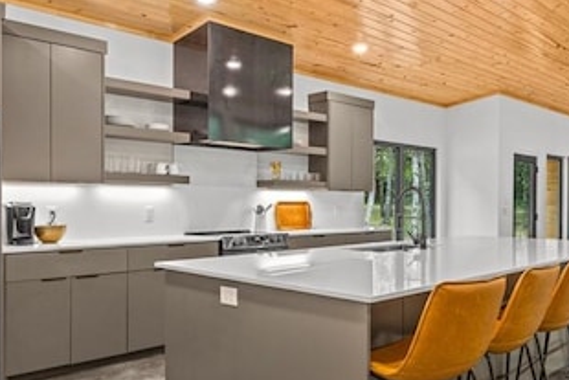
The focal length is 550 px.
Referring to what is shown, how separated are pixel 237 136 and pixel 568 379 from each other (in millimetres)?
3345

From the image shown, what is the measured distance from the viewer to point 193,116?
17.3 ft

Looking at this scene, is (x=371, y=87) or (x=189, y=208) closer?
(x=189, y=208)

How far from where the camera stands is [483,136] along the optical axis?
7777mm

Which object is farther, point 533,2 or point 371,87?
point 371,87

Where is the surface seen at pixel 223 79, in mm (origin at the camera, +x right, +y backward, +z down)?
(-521, -5028, -974)

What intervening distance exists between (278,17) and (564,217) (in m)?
6.70

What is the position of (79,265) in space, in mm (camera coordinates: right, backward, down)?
(-1457, -4193, 549)

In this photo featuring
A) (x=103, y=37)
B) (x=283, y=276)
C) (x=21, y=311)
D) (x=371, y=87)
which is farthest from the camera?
(x=371, y=87)

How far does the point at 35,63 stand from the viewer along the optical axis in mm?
4269

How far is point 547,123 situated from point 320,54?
4826 millimetres

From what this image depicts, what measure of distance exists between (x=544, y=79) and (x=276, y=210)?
4.01 meters

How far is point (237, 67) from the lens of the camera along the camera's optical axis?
5119mm

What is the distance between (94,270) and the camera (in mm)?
4258

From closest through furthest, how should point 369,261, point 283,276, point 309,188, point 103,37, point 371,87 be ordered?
point 283,276 < point 369,261 < point 103,37 < point 309,188 < point 371,87

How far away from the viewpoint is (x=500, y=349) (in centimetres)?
223

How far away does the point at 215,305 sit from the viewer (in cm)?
262

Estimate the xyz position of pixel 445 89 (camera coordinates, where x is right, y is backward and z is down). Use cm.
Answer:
(222, -743, -138)

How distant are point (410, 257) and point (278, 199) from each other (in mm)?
3302

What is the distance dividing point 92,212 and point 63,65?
123cm

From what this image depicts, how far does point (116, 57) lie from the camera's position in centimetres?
510

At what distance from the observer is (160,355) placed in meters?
4.69

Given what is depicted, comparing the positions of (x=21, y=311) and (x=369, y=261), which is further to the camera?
(x=21, y=311)
